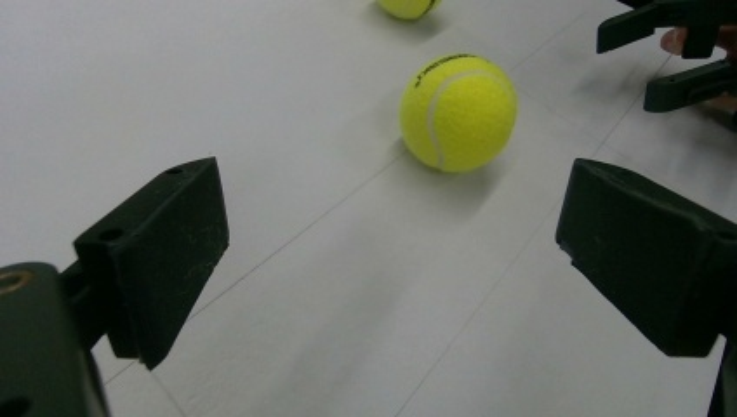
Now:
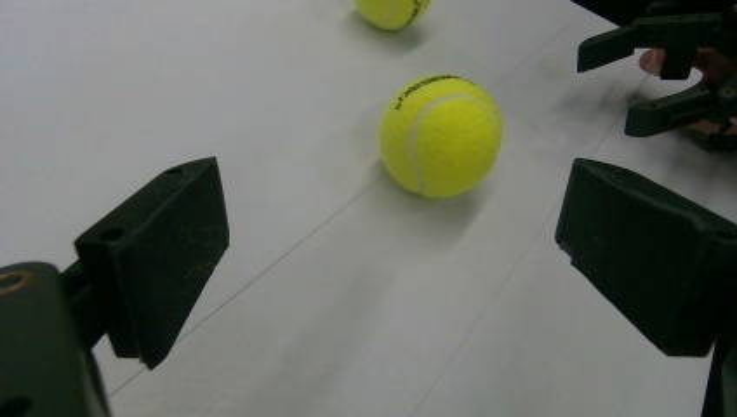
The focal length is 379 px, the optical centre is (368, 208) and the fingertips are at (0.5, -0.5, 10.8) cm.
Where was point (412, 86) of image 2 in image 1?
[431, 65]
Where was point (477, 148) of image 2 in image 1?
[493, 121]
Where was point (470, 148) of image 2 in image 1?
[486, 121]
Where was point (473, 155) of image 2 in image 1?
[490, 128]
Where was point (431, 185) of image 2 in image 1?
[450, 158]
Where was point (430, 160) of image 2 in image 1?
[448, 134]
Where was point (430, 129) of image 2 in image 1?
[447, 103]
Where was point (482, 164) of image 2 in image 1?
[498, 136]
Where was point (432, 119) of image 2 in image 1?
[450, 94]
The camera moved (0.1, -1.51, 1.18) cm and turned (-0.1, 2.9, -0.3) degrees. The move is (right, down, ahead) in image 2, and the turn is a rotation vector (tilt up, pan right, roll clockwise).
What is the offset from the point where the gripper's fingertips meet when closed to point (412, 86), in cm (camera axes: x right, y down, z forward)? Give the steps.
Same point in image 1: (431, 65)
Lens distortion: small
Without the rotation = (431, 65) rotated by (0.1, -2.9, 0.3) degrees = (412, 66)
Shift in y = 66 − 86 = -20 px
Pixels from centre = 66 − 208 = -142 px
Depth = (focal length × move down − pixels from centre × move ahead) ÷ shift = (379 × (-1.51) − (-142) × 1.18) ÷ (-20) = (-572.29 − (-167.56)) ÷ (-20) = -404.73 ÷ (-20) = 20.2 cm
Right of the camera = (x − centre x) × depth ÷ focal length = (412 − 368) × 20.2 ÷ 379 = 2.3 cm
Down from the camera = (y − centre y) × depth ÷ focal length = (86 − 208) × 20.2 ÷ 379 = -6.5 cm
From the fingertips = (right, down, depth) − fingertips = (2.3, -6.5, 20.2) − (0.5, -0.5, 10.8) = (1.8, -6.0, 9.4) cm
Would the fingertips close on that exact spot? no
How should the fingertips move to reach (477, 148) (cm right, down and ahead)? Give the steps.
Same point in image 1: (493, 121)
Lens distortion: small
Without the rotation = (493, 121) rotated by (0.1, -2.9, 0.3) degrees = (473, 122)
Shift in y = 122 − 148 = -26 px
Pixels from centre = 122 − 208 = -86 px
Depth = (focal length × move down − pixels from centre × move ahead) ÷ shift = (379 × (-1.51) − (-86) × 1.18) ÷ (-26) = (-572.29 − (-101.48)) ÷ (-26) = -470.81 ÷ (-26) = 18.1 cm
Right of the camera = (x − centre x) × depth ÷ focal length = (477 − 368) × 18.1 ÷ 379 = 5.2 cm
Down from the camera = (y − centre y) × depth ÷ focal length = (148 − 208) × 18.1 ÷ 379 = -2.9 cm
From the fingertips = (right, down, depth) − fingertips = (5.2, -2.9, 18.1) − (0.5, -0.5, 10.8) = (4.7, -2.4, 7.3) cm
Would the fingertips close on that exact spot? no
